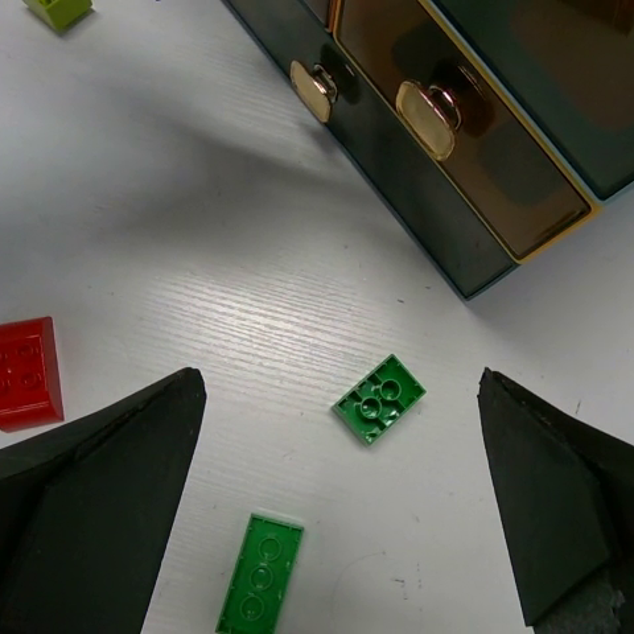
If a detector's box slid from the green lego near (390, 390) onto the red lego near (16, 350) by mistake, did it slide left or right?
Left
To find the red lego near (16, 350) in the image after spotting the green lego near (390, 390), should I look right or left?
Left
